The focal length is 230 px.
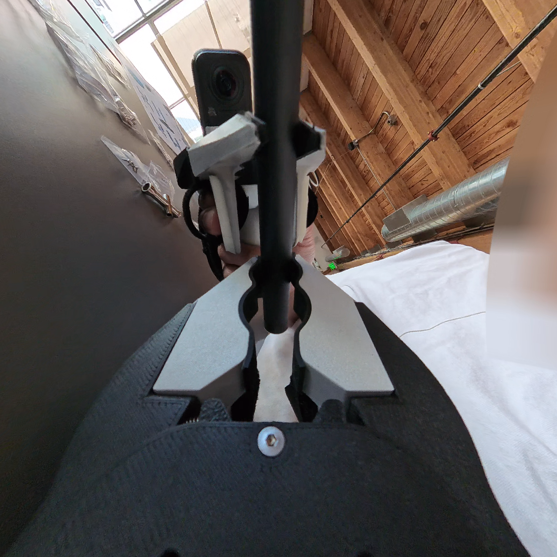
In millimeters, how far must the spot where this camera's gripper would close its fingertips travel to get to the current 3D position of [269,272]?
35

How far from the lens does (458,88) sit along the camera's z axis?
7.627ft

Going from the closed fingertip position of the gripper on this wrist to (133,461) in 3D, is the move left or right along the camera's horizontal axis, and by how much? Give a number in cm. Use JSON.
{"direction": "left", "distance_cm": 2.9}

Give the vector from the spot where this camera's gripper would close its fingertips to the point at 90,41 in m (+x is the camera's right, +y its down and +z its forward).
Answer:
(-0.267, -0.322, 0.180)

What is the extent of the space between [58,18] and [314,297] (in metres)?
0.422

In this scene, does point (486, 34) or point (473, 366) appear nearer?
point (473, 366)

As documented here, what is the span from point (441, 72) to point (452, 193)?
1.294 m

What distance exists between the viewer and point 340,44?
11.403ft

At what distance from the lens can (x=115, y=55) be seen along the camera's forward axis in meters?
0.442

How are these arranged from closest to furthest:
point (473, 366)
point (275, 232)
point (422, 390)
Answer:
point (422, 390) → point (275, 232) → point (473, 366)

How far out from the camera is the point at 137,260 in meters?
0.150

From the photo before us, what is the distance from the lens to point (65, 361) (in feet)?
0.261

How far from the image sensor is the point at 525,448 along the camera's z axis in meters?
0.122

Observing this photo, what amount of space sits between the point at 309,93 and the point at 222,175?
6.141 metres

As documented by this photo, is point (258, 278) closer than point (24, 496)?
No

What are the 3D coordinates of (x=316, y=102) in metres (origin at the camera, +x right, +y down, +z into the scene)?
(0.797, -3.697, 4.918)

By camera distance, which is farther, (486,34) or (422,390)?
(486,34)

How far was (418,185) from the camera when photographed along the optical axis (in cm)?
359.9

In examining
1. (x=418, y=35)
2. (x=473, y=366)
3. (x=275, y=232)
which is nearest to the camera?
(x=275, y=232)

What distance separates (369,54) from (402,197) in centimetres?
198.4

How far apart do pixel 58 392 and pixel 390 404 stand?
0.322ft

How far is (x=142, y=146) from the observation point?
29.2 cm

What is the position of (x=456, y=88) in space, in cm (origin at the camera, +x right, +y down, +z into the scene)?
(177.7, -190.4, 233.6)

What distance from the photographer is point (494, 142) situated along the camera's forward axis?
2.280 meters

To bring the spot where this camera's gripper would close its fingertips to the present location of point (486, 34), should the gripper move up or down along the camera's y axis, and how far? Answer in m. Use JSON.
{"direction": "up", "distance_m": 1.959}

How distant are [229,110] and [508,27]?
2525mm

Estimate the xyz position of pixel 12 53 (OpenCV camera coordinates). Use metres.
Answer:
(-0.170, -0.144, 0.149)
